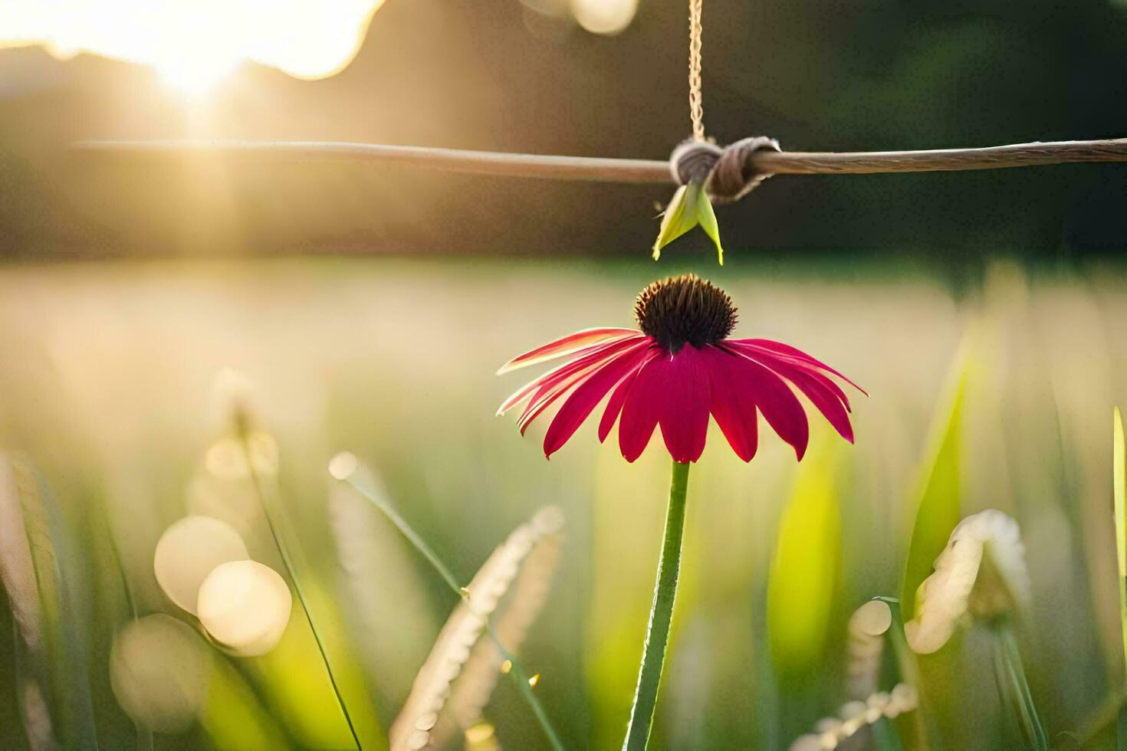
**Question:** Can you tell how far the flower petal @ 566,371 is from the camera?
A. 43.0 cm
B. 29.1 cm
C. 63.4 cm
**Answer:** B

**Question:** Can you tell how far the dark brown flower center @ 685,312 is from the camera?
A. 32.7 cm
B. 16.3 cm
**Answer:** A

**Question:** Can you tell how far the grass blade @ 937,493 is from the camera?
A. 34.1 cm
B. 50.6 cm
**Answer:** A

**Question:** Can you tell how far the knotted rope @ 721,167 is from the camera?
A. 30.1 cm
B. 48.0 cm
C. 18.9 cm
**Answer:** A

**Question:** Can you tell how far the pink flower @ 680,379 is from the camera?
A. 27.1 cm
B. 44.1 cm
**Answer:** A

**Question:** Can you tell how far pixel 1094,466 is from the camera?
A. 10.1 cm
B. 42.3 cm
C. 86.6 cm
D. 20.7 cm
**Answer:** B

